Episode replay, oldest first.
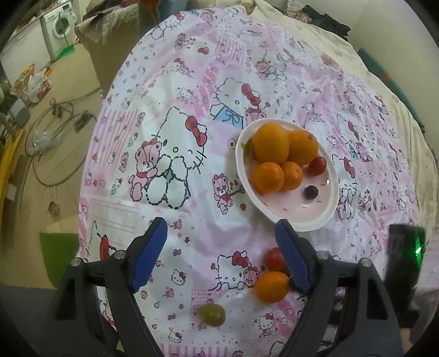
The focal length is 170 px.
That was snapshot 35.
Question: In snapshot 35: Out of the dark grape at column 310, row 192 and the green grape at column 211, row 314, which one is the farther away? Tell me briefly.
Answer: Looks like the dark grape.

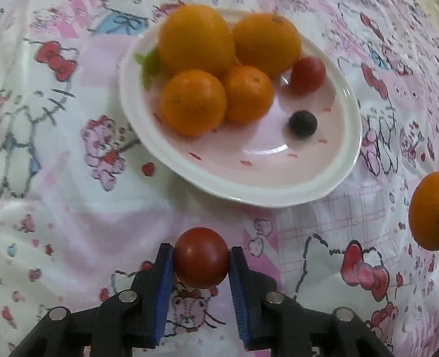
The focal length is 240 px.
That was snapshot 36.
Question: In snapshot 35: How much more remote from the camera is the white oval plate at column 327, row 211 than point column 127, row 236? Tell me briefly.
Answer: By about 65 mm.

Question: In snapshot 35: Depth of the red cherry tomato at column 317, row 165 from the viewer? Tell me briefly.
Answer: 259 mm.

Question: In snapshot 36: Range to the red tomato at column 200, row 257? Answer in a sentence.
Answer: Its depth is about 109 mm.

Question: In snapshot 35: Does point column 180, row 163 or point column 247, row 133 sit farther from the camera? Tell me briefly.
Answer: Probably point column 247, row 133.

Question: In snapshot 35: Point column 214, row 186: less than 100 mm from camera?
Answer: no

